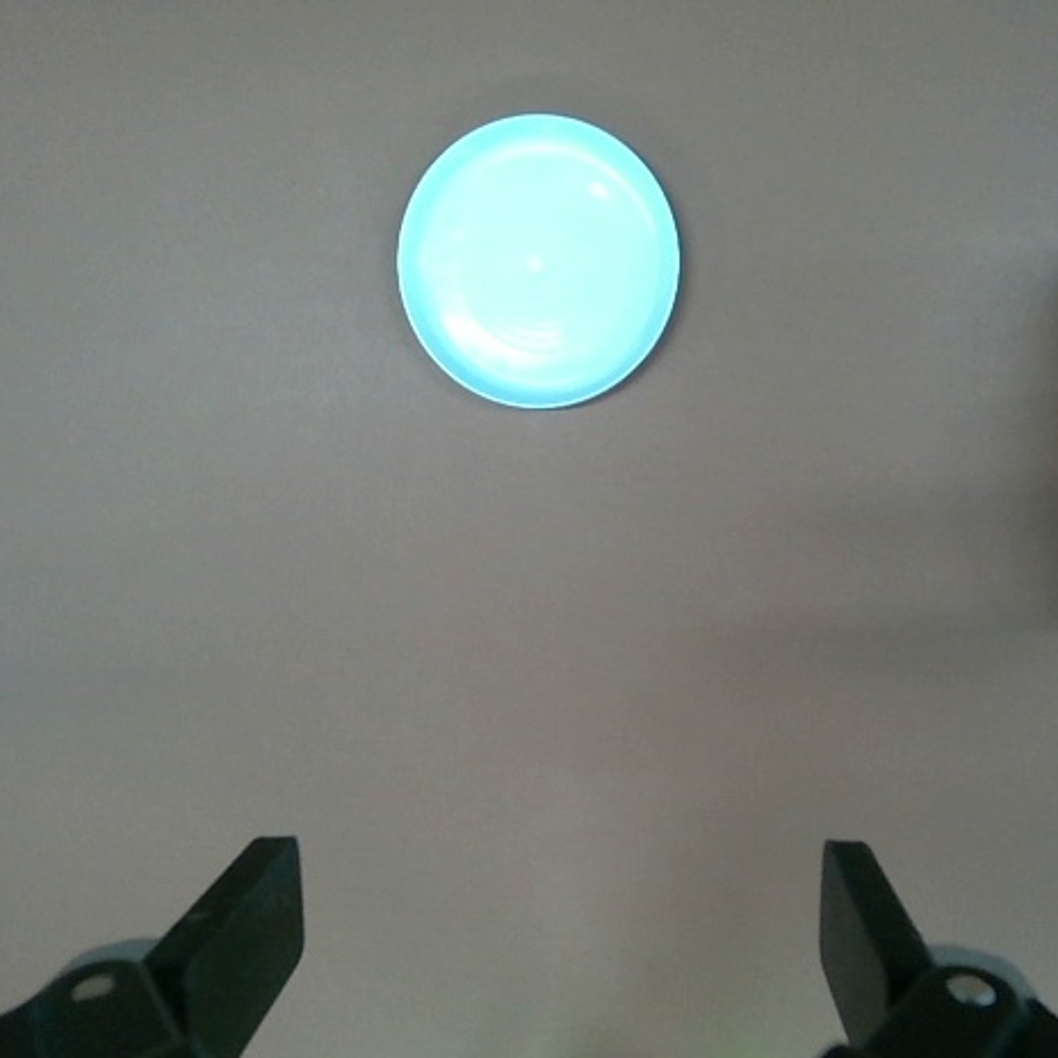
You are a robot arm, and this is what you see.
Would the light blue plate go between two walls 10 centimetres apart? Nope.
Distance of the light blue plate from the lens? Use a full sentence. Measured from the camera, the light blue plate is 58.3 centimetres away.
